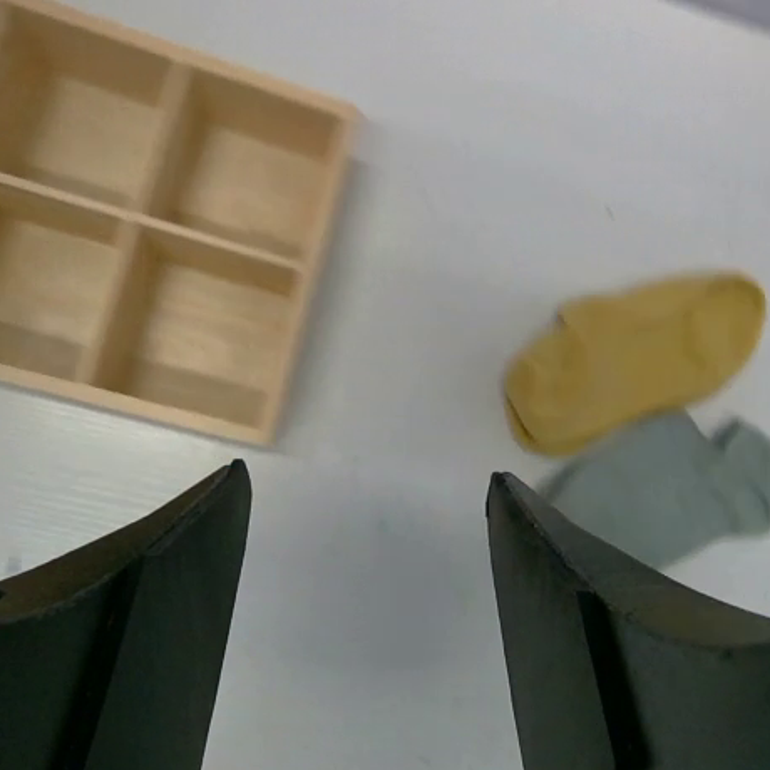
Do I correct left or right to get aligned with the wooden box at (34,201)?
Left.
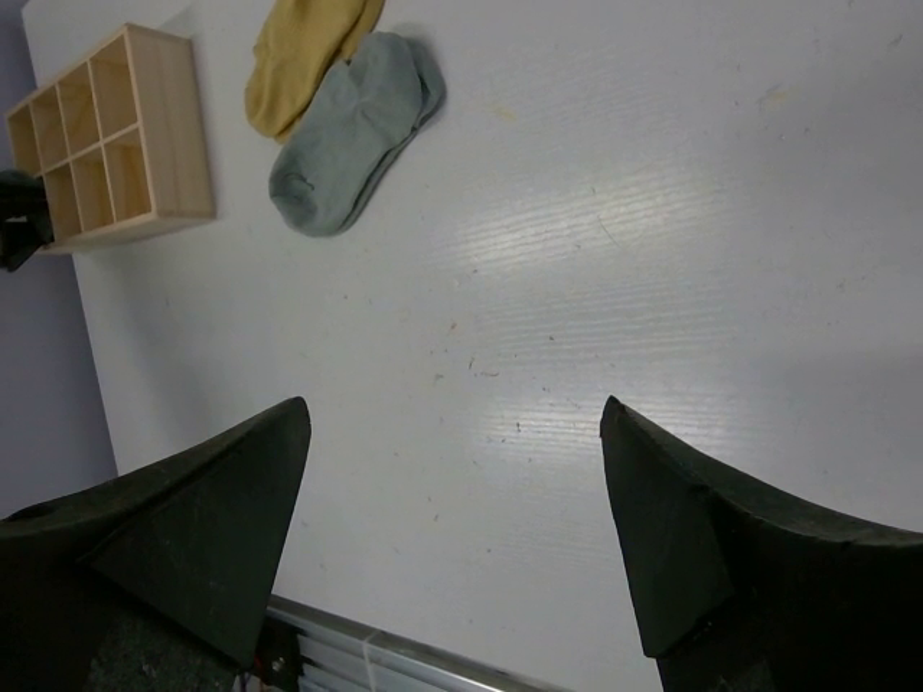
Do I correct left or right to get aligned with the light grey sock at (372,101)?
Left.
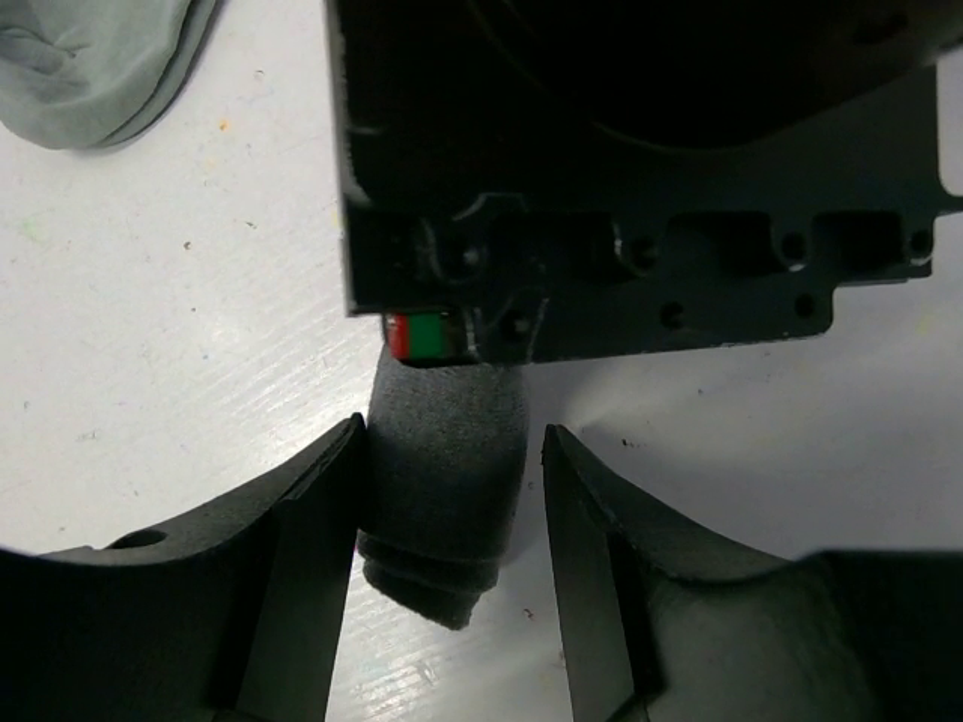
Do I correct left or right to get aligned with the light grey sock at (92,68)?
Left.
